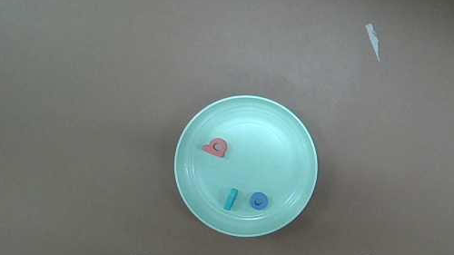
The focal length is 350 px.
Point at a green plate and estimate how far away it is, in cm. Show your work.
Location: (269, 159)
Opposite edges: (174, 166), (317, 166)
Apparent span = 317 − 174 = 143 px
Actual span ≈ 19.8 cm
Depth = focal length × actual span / apparent span = 350 × 19.8 / 143 = 48.5 cm
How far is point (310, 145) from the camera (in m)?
0.486
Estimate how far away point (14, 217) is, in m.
0.523
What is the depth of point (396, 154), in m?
0.510
